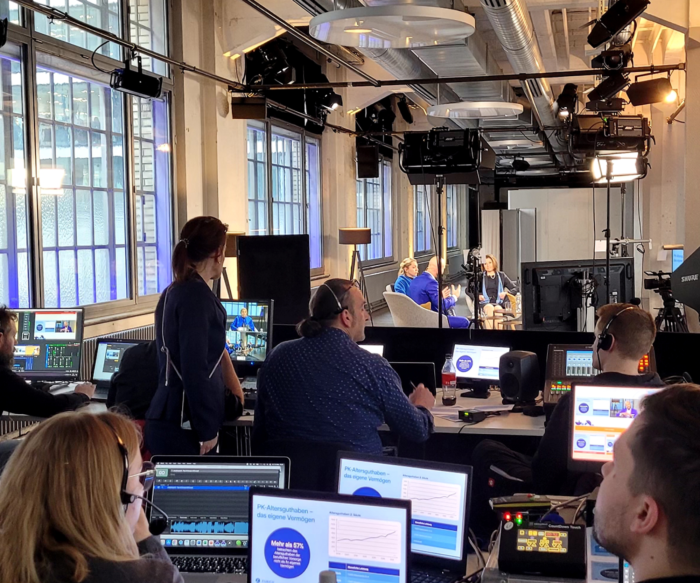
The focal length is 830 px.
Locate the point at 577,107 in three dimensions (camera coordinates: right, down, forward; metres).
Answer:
(4.15, -3.36, 15.13)

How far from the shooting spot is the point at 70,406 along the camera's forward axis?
14.0 ft

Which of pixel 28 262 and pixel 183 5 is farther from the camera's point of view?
pixel 183 5

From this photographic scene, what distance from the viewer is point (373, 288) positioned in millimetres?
14852

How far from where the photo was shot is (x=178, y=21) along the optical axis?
7816 mm

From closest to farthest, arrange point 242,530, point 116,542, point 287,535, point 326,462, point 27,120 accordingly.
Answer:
point 116,542 < point 287,535 < point 242,530 < point 326,462 < point 27,120

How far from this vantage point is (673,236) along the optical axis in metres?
12.8

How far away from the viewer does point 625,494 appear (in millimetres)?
1262

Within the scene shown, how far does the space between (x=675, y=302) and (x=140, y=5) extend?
5963 millimetres

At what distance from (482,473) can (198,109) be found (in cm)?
546

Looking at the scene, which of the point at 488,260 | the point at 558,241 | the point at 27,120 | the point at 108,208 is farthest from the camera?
the point at 558,241

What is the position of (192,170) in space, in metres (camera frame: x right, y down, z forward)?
(-1.55, -1.19, 8.13)

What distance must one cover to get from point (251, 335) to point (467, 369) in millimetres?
1313

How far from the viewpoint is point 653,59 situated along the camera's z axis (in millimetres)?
11430

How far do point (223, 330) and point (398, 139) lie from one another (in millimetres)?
13103

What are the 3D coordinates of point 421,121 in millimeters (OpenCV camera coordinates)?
(1402, -3312, 16172)

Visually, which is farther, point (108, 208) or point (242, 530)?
point (108, 208)

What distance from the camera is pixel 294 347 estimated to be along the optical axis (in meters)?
3.21

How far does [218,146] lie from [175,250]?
4996 mm

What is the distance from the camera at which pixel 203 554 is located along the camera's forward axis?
2.30 metres

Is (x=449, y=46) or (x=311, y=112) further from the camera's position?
(x=311, y=112)

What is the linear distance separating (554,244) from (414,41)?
44.4 ft

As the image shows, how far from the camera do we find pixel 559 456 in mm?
3277
